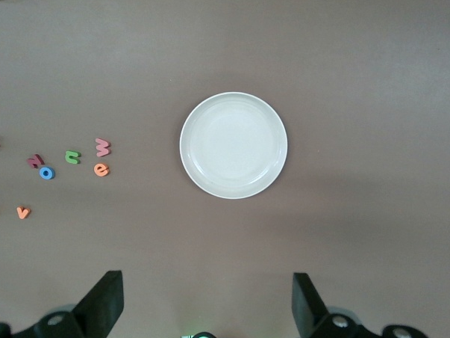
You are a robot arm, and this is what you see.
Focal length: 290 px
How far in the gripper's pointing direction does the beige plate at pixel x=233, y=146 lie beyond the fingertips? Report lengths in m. 0.398
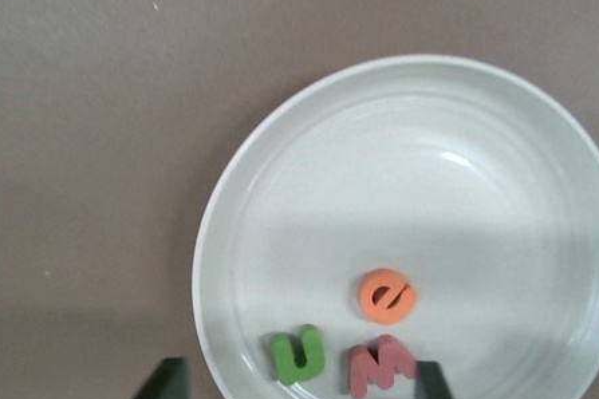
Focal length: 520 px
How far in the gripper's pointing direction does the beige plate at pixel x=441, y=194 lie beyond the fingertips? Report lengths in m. 0.087
